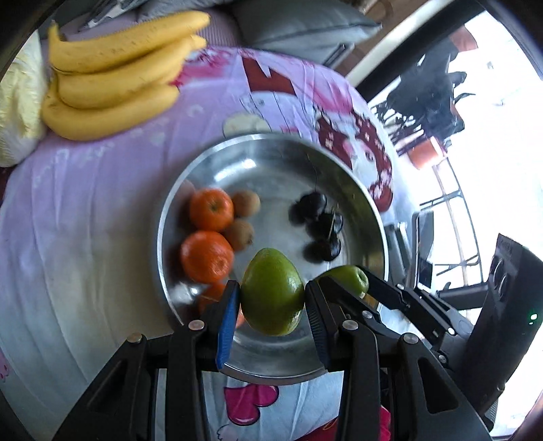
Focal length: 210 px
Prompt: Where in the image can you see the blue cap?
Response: I don't see any blue cap in this image.

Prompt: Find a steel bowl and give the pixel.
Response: (272, 146)

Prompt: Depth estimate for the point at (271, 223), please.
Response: 20.4 cm

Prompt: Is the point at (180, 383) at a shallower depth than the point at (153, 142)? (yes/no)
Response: Yes

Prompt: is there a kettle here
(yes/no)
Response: No

